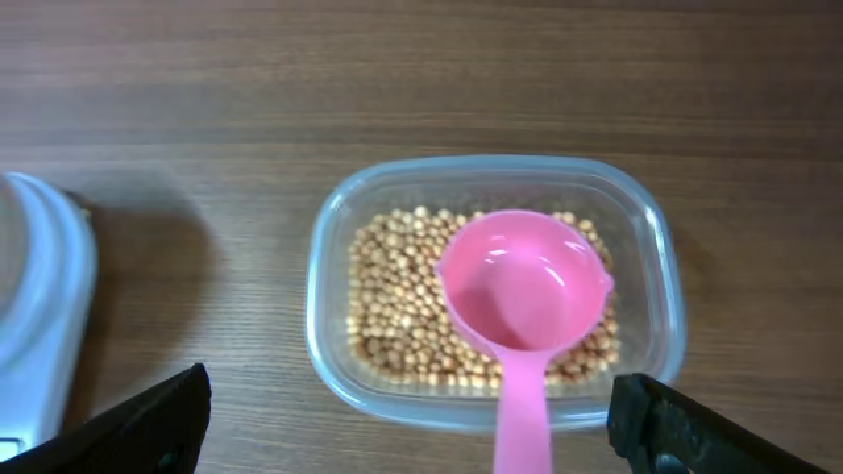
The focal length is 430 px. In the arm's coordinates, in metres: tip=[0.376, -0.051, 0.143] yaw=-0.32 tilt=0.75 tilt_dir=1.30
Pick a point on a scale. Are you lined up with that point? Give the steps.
Scale: pixel (48, 249)
Spot straight below the gripper: (427, 385)
Error right in the image ≈ -0.223 m
Error up in the image ≈ 0.072 m
Image right, in the arm's axes = (cos(yaw), sin(yaw)) = (cos(-0.32), sin(-0.32)) = (0.949, -0.315)
Image up, in the arm's axes = (-sin(yaw), cos(yaw)) = (0.315, 0.949)
Move = error right × image right + error up × image up = -0.223 × (0.949, -0.315) + 0.072 × (0.315, 0.949) = (-0.189, 0.139) m
New position = tip + move = (0.376, -0.051) + (-0.189, 0.139) = (0.187, 0.088) m
Distance to move = √((-0.189)² + 0.139²) = 0.235 m
Lined up (within 0.02 m)? 0.235 ≥ 0.02, so no
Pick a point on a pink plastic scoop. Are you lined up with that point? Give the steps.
Pink plastic scoop: pixel (524, 278)
Spot straight below the gripper: (427, 385)
Error right in the image ≈ 0.049 m
Error up in the image ≈ 0.052 m
Image right, in the arm's axes = (cos(yaw), sin(yaw)) = (cos(-0.32), sin(-0.32)) = (0.949, -0.315)
Image up, in the arm's axes = (-sin(yaw), cos(yaw)) = (0.315, 0.949)
Move = error right × image right + error up × image up = 0.049 × (0.949, -0.315) + 0.052 × (0.315, 0.949) = (0.063, 0.034) m
New position = tip + move = (0.376, -0.051) + (0.063, 0.034) = (0.439, -0.017) m
Distance to move = √(0.063² + 0.034²) = 0.072 m
Lined up (within 0.02 m)? 0.072 ≥ 0.02, so no
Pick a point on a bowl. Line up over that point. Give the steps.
Bowl: pixel (472, 183)
Spot straight below the gripper: (427, 385)
Error right in the image ≈ 0.021 m
Error up in the image ≈ 0.095 m
Image right, in the arm's axes = (cos(yaw), sin(yaw)) = (cos(-0.32), sin(-0.32)) = (0.949, -0.315)
Image up, in the arm's axes = (-sin(yaw), cos(yaw)) = (0.315, 0.949)
Move = error right × image right + error up × image up = 0.021 × (0.949, -0.315) + 0.095 × (0.315, 0.949) = (0.050, 0.084) m
New position = tip + move = (0.376, -0.051) + (0.050, 0.084) = (0.426, 0.033) m
Distance to move = √(0.050² + 0.084²) = 0.098 m
Lined up before the move (within 0.02 m)? 0.098 ≥ 0.02, so no
